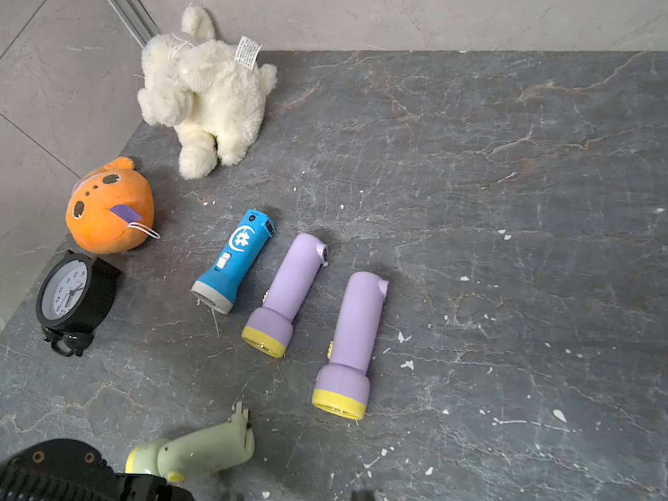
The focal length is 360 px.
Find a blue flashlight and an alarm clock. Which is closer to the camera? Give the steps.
Blue flashlight: at (218, 284), depth: about 37.9 cm
Alarm clock: at (77, 293), depth: about 48.5 cm
Depths: 37.9 < 48.5
Closer to the camera: blue flashlight
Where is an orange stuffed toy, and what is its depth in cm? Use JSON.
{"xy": [108, 216], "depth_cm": 44.2}
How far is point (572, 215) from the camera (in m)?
0.306
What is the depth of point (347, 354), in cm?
30.2
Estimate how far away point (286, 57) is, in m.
0.546
